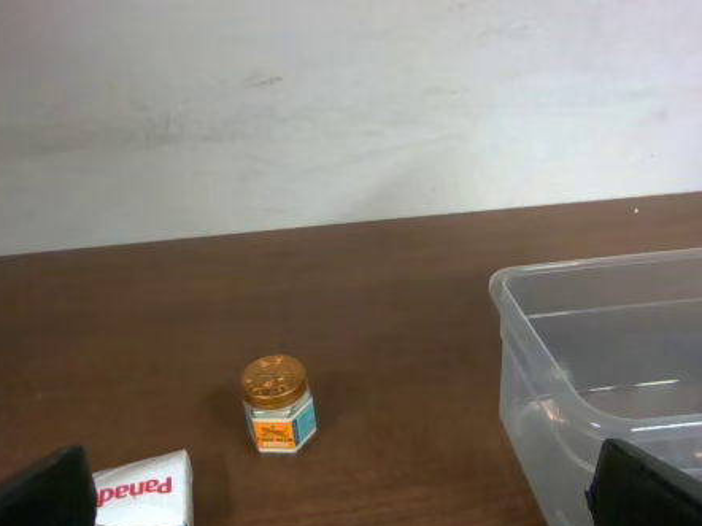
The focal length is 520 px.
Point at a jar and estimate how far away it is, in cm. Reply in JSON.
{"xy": [273, 379], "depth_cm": 29.9}
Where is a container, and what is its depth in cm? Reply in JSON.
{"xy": [672, 348], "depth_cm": 32.4}
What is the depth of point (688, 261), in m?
0.292
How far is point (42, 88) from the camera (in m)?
0.533
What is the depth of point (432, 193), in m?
0.615
